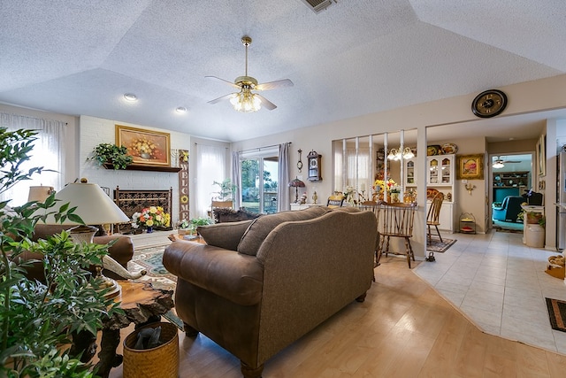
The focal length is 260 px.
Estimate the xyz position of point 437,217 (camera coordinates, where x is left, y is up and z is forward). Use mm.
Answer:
(-3196, -586, 5348)

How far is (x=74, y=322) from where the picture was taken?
648mm

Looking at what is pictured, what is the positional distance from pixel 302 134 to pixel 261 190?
6.89 feet

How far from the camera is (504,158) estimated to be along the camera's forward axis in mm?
9539

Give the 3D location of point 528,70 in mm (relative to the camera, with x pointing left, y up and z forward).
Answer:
(-3143, 1518, 3307)

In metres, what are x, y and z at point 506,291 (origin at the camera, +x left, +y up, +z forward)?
(-2.53, -1.16, 2.92)

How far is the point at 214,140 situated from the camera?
23.9 feet

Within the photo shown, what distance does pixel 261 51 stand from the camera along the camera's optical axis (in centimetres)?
368

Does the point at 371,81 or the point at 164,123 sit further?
the point at 164,123

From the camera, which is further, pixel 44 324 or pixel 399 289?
pixel 399 289

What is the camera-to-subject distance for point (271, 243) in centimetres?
154

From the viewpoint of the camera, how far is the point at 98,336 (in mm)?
2027

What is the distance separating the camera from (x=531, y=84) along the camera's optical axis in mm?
3418

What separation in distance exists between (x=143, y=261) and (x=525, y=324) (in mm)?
4782

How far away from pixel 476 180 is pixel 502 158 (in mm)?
4153

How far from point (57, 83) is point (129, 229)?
292 cm

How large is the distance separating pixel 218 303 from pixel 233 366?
18.2 inches

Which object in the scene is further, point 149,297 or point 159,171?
point 159,171

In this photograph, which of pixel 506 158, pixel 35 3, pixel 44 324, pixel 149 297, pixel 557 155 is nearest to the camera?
pixel 44 324

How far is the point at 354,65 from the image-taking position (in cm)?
395

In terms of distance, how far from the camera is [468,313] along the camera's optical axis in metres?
2.41

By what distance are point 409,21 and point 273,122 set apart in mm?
3403

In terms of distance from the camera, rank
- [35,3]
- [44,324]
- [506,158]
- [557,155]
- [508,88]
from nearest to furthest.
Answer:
1. [44,324]
2. [35,3]
3. [508,88]
4. [557,155]
5. [506,158]
